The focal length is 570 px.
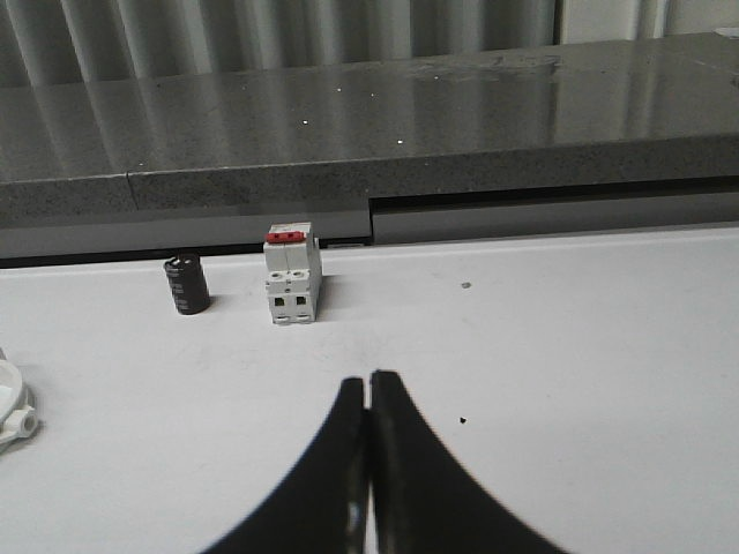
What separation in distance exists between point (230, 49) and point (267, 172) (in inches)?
26.68

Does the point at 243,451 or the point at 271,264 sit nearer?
the point at 243,451

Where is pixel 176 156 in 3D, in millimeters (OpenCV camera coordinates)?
(-201, -114, 605)

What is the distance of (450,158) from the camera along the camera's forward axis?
0.541 metres

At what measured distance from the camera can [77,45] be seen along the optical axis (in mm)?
1115

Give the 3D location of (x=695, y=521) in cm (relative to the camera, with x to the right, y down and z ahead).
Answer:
(16.7, 13.0, 29.0)

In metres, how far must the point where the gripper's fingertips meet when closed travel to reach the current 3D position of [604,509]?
0.241

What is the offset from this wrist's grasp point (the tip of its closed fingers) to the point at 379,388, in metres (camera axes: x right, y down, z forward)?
(0.000, -0.008, -0.009)

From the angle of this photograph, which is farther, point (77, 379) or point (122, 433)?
point (77, 379)

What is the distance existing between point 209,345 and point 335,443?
39.7cm

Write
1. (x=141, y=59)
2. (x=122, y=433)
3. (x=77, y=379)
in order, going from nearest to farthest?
(x=122, y=433) → (x=77, y=379) → (x=141, y=59)

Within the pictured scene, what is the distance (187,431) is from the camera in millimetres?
378

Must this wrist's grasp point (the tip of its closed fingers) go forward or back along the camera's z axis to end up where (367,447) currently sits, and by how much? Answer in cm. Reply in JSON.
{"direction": "back", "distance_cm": 2.9}

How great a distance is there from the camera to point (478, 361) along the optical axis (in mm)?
415

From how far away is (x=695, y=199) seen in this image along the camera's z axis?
1.885 feet

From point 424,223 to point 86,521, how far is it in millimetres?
398

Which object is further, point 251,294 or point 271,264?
point 251,294

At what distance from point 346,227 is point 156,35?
29.73 inches

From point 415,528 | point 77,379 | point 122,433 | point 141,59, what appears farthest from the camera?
point 141,59

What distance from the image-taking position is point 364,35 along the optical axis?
1.107 metres

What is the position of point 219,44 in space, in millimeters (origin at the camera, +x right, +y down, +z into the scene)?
(-282, -424, 1108)

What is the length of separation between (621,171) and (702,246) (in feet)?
0.334

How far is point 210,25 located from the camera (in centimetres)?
108.8

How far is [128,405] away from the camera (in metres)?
0.406

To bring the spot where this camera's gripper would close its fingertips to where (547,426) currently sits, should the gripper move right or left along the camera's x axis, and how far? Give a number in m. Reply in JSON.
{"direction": "right", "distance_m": 0.110}

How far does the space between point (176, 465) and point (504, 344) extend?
24.3cm

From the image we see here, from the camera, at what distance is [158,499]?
33.0 centimetres
